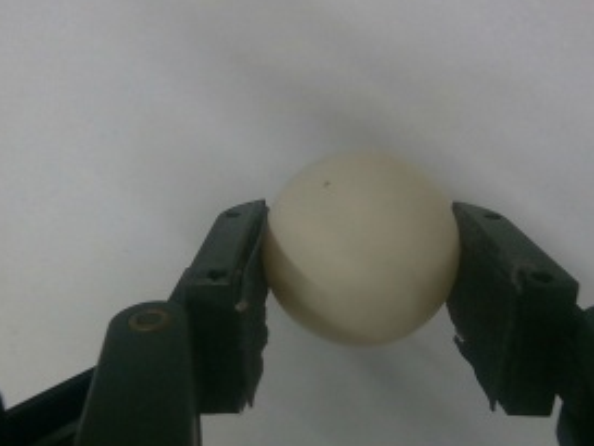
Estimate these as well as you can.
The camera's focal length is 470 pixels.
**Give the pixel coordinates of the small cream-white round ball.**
<362, 251>

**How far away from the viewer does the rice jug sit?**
I can't spot any rice jug.

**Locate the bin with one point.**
I don't see any bin in this image.

